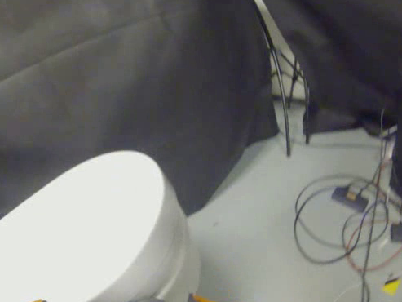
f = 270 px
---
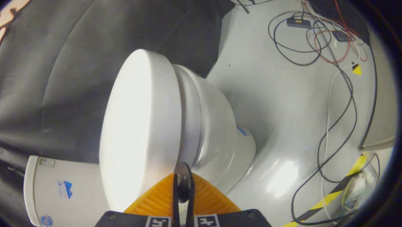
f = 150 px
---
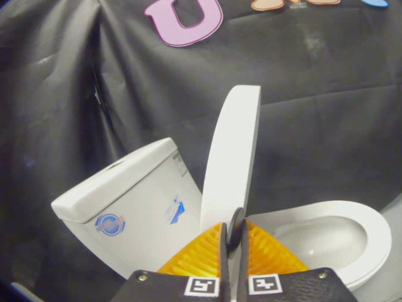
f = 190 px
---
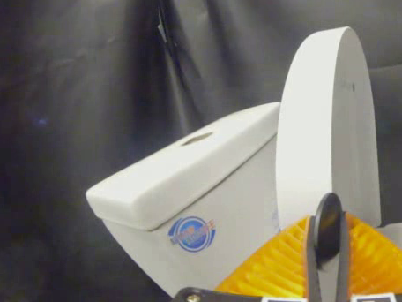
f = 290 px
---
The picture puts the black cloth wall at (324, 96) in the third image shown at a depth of 0.466m.
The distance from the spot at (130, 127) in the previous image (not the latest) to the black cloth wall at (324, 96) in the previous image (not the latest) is 0.641m.
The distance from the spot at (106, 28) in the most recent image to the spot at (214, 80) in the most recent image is 0.293m.
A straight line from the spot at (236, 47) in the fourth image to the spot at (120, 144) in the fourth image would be 0.349m long.
